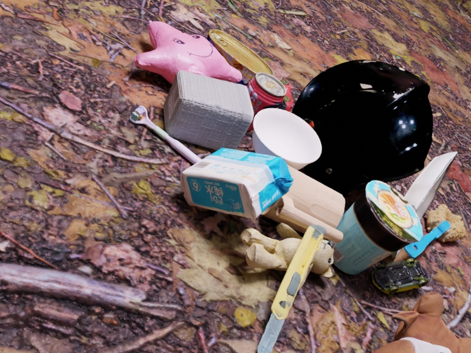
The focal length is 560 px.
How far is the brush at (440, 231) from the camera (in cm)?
101.7
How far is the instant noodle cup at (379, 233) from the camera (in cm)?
83.7
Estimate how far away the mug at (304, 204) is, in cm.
82.1
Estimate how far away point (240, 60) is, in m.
1.05
